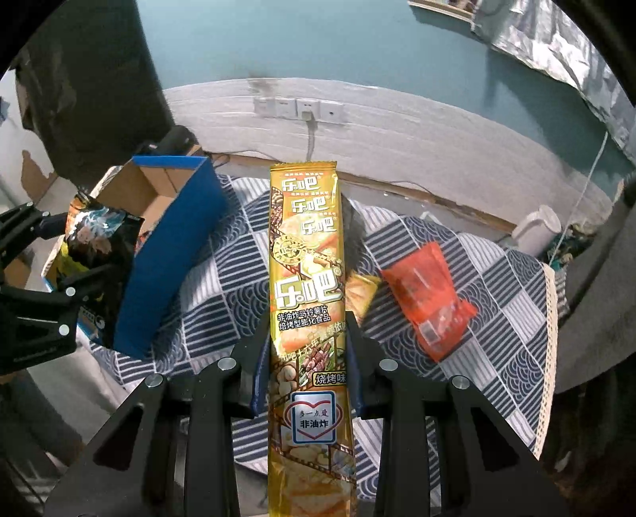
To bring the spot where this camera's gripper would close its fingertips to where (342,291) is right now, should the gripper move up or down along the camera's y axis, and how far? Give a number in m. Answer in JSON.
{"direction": "up", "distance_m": 0.021}

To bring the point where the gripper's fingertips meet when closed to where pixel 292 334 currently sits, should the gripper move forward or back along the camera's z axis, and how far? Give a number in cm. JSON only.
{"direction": "back", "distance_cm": 3.0}

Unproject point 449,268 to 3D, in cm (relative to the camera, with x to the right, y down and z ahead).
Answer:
(22.1, 1.7, 33.8)

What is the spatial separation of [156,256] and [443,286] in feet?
1.27

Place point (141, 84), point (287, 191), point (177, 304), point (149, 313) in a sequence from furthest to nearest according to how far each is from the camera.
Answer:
point (141, 84) > point (177, 304) > point (149, 313) > point (287, 191)

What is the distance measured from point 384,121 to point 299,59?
13.59 inches

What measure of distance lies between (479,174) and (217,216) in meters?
0.85

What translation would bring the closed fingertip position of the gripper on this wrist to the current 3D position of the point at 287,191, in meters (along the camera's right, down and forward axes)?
(-0.013, -0.074, 0.005)

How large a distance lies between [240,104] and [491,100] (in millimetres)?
887

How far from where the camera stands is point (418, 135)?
26.67 inches

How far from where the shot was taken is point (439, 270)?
315 mm

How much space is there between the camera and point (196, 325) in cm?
29.6

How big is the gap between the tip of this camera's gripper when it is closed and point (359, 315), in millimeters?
176

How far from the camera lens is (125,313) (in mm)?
236

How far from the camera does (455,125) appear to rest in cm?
58.4

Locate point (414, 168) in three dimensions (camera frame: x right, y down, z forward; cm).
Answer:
(38.9, -32.5, 79.6)

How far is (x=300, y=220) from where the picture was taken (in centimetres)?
12.4

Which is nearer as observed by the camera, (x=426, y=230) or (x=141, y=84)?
(x=426, y=230)

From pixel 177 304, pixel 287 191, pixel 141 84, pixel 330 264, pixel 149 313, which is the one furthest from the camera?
pixel 141 84

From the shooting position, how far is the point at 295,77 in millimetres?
652

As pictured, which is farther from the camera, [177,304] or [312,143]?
[312,143]

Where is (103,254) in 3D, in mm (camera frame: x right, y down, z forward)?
(-139, -2, 124)

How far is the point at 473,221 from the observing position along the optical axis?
826mm

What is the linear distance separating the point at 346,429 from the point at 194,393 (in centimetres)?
6.3

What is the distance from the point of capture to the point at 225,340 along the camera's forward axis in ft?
0.97

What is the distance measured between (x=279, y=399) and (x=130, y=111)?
1.19 m

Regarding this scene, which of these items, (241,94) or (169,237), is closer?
(169,237)
